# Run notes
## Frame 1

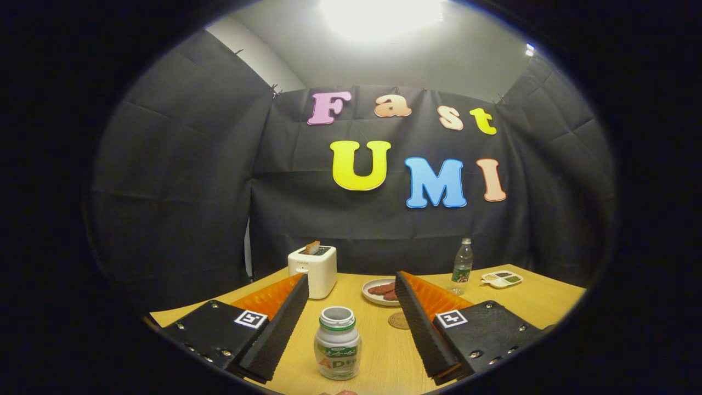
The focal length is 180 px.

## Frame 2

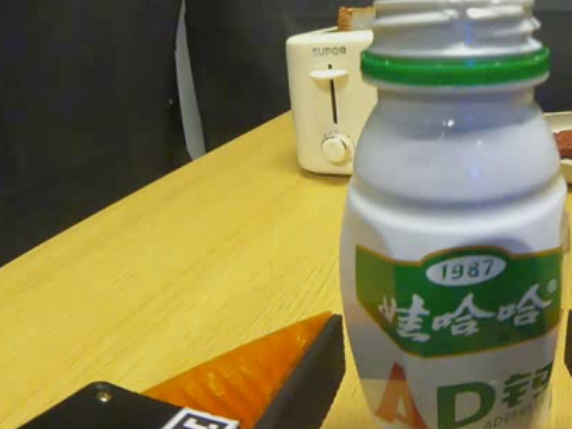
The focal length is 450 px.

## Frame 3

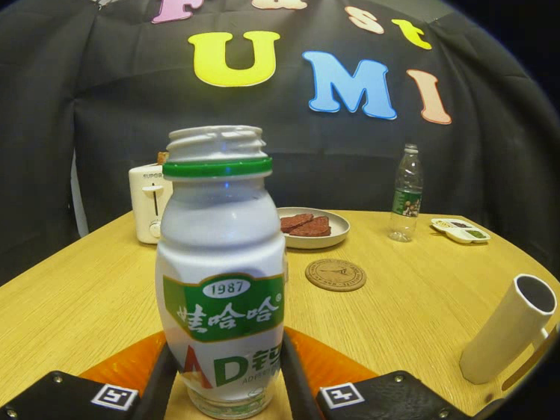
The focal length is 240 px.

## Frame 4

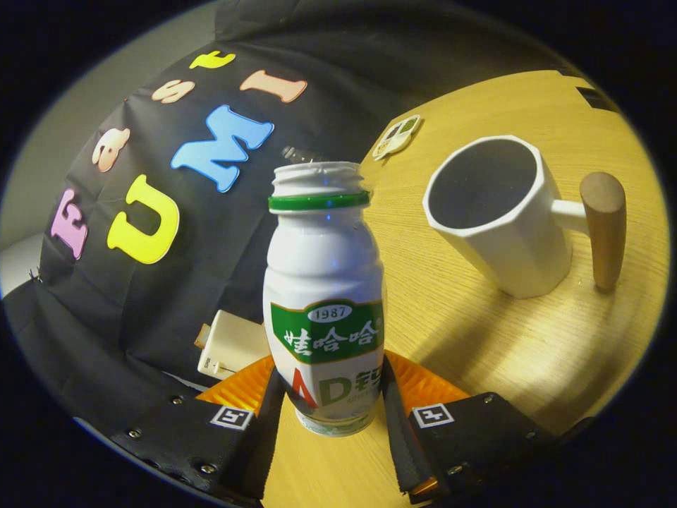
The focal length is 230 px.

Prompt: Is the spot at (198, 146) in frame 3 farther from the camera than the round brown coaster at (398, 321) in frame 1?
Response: no

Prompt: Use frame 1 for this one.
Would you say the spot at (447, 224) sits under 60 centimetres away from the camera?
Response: no

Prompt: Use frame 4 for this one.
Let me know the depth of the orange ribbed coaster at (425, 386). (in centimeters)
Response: 8.8 centimetres

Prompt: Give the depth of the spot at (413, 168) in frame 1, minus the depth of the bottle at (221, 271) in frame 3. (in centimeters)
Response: 77.2 centimetres

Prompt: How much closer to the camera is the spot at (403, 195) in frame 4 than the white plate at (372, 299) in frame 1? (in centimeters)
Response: 8.0 centimetres

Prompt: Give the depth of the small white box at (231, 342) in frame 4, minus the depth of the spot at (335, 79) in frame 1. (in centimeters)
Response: -138.1 centimetres

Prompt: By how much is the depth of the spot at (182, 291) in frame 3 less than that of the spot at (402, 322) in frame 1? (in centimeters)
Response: 24.6 centimetres

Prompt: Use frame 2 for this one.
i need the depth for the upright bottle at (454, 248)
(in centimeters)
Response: 8.9 centimetres

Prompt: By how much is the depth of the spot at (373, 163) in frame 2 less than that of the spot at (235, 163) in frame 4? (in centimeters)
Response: 58.7 centimetres

